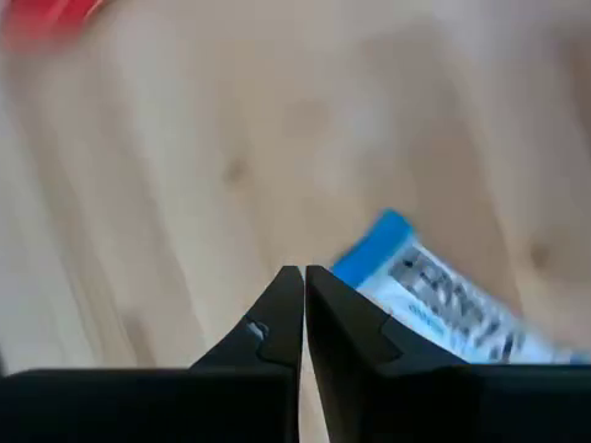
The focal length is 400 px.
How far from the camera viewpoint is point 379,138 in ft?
0.500

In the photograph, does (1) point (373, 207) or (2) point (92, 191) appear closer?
(1) point (373, 207)

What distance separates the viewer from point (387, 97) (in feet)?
0.490

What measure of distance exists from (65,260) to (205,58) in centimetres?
12.8

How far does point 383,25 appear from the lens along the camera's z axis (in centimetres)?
14.5

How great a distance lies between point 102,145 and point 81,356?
116 mm

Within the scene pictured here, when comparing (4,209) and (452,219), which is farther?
(4,209)

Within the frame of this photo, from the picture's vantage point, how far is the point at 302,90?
0.157 meters

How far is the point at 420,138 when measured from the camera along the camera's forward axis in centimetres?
14.9

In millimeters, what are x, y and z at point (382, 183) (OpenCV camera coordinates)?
(33, -14, 155)

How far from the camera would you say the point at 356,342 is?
0.067m

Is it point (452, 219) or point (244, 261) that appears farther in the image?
point (244, 261)

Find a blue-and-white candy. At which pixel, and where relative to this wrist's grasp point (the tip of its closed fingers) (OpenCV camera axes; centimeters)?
(450, 305), offset (5.4, 1.4, 4.3)

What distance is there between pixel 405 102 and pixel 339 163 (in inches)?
1.28

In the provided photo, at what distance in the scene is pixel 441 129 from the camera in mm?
146

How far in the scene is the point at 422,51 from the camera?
0.143 meters

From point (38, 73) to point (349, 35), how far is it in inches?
5.96

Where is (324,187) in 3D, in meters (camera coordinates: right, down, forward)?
(0.011, -0.014, 0.161)
